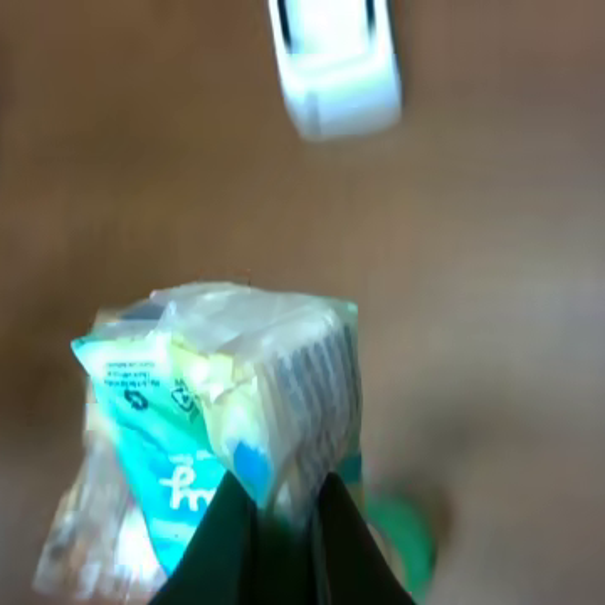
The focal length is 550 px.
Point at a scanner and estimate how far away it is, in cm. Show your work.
Location: (338, 69)
Endpoints: (279, 72), (397, 57)
Apparent size = sqrt((397 - 279)**2 + (72 - 57)**2) = 119 px
True size ~ 9.1 cm
Distance from the camera = focal length * true size / apparent size = 550 * 9.1 / 119 = 42.1 cm
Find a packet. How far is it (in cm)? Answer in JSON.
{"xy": [222, 422], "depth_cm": 8.4}
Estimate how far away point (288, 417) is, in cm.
8.4
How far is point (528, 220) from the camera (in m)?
0.406
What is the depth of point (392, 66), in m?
0.404
